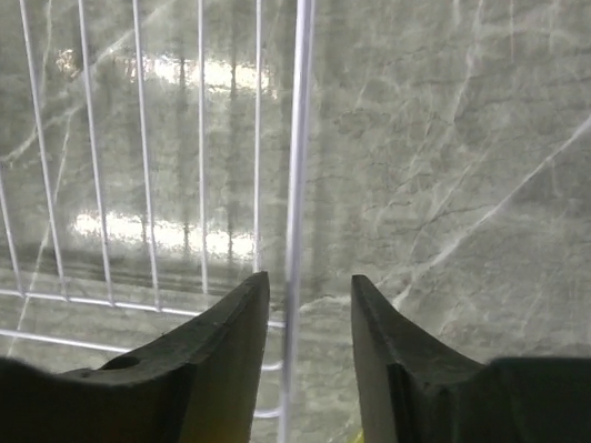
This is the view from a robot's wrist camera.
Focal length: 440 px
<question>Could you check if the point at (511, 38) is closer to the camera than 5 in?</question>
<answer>nope</answer>
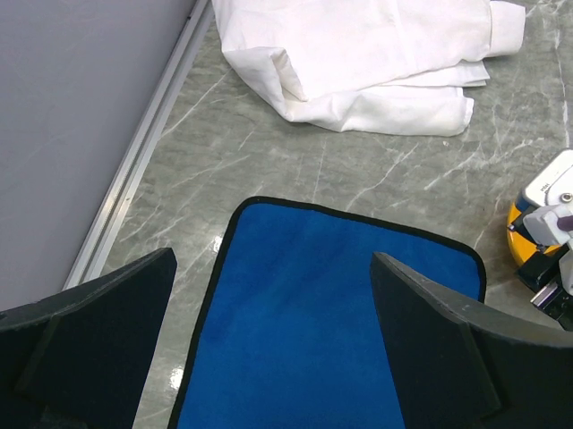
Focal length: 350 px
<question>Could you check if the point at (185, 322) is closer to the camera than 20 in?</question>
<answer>yep</answer>
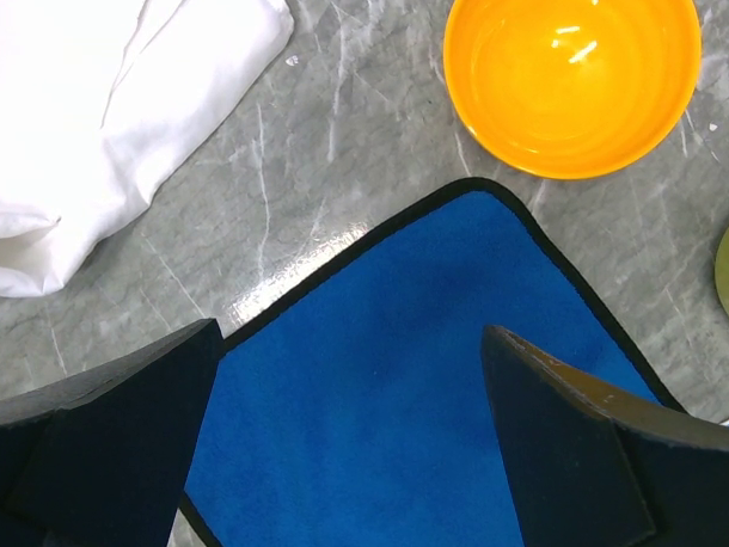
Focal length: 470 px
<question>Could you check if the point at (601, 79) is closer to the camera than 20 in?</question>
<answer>yep</answer>
